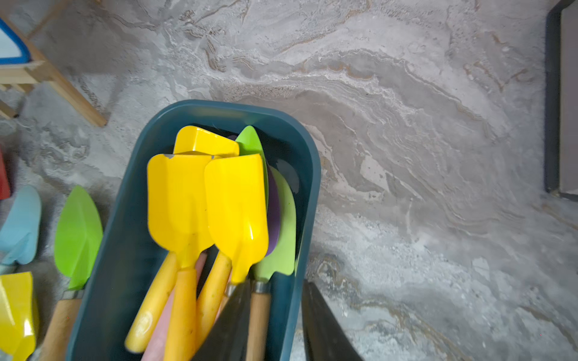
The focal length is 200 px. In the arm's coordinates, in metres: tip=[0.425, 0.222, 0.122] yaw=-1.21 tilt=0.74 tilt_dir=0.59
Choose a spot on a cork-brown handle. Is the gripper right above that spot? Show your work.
Cork-brown handle: at (55, 344)
Going straight down, the gripper lands at: (291, 275)
Gap right in the image ≈ -0.247 m
Gap up in the image ≈ -0.078 m
Image right, in the arm's axes = (cos(yaw), sin(yaw)) = (cos(-1.21), sin(-1.21)) = (0.353, -0.936)
Image up, in the arm's axes = (-sin(yaw), cos(yaw)) = (0.936, 0.353)
Move = gap right · image right + gap up · image up = -0.247 · (0.353, -0.936) + (-0.078) · (0.936, 0.353) = (-0.160, 0.204) m
Goal = tip + move = (0.425, 0.222) + (-0.160, 0.204) = (0.265, 0.426) m
Distance to move = √((-0.160)² + 0.204²) = 0.259 m
Lined up (within 0.02 m)? 0.259 ≥ 0.02, so no
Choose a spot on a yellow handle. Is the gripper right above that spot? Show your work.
Yellow handle: at (209, 298)
Going straight down, the gripper lands at: (291, 275)
Gap right in the image ≈ -0.079 m
Gap up in the image ≈ -0.028 m
Image right, in the arm's axes = (cos(yaw), sin(yaw)) = (cos(-1.21), sin(-1.21)) = (0.353, -0.936)
Image up, in the arm's axes = (-sin(yaw), cos(yaw)) = (0.936, 0.353)
Move = gap right · image right + gap up · image up = -0.079 · (0.353, -0.936) + (-0.028) · (0.936, 0.353) = (-0.054, 0.064) m
Goal = tip + move = (0.425, 0.222) + (-0.054, 0.064) = (0.371, 0.286) m
Distance to move = √((-0.054)² + 0.064²) = 0.084 m
Lined up (within 0.02 m)? 0.084 ≥ 0.02, so no
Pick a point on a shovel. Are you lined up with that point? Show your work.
Shovel: at (79, 227)
Going straight down, the gripper lands at: (291, 275)
Gap right in the image ≈ -0.266 m
Gap up in the image ≈ 0.030 m
Image right, in the arm's axes = (cos(yaw), sin(yaw)) = (cos(-1.21), sin(-1.21)) = (0.353, -0.936)
Image up, in the arm's axes = (-sin(yaw), cos(yaw)) = (0.936, 0.353)
Move = gap right · image right + gap up · image up = -0.266 · (0.353, -0.936) + 0.030 · (0.936, 0.353) = (-0.066, 0.260) m
Goal = tip + move = (0.425, 0.222) + (-0.066, 0.260) = (0.359, 0.482) m
Distance to move = √((-0.066)² + 0.260²) = 0.268 m
Lined up (within 0.02 m)? 0.268 ≥ 0.02, so no
